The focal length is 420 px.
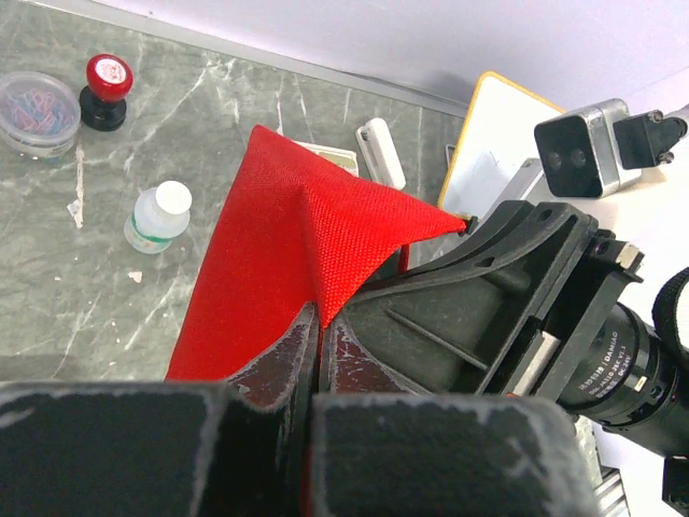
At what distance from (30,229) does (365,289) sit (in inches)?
13.22

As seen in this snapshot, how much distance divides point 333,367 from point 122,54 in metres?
0.48

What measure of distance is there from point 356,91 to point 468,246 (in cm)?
49.4

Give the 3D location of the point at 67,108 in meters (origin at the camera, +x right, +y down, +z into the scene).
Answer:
(-0.235, -0.130, 0.355)

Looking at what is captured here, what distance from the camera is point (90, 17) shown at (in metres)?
0.43

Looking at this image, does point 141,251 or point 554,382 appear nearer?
point 554,382

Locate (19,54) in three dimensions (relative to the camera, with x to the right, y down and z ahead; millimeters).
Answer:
(-300, -192, 387)

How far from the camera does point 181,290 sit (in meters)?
0.43

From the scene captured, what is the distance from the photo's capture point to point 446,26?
22.38 inches

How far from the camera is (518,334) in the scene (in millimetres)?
176

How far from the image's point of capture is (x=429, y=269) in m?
0.20

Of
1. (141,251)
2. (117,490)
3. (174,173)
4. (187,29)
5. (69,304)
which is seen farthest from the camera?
(187,29)

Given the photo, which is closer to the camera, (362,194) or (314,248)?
(314,248)

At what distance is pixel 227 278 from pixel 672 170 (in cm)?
20.1

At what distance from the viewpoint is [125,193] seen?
1.361ft

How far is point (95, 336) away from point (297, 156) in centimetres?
29.3

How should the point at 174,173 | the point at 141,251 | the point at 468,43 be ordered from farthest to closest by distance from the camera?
1. the point at 468,43
2. the point at 174,173
3. the point at 141,251

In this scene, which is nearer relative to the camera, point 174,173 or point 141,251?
point 141,251

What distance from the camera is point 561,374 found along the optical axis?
17.0 centimetres

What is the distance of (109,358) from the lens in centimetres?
37.8

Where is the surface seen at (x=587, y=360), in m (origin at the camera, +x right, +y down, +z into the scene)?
(0.105, 0.043, 0.180)

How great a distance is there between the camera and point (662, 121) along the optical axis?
0.585 feet

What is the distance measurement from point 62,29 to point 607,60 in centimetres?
77.4
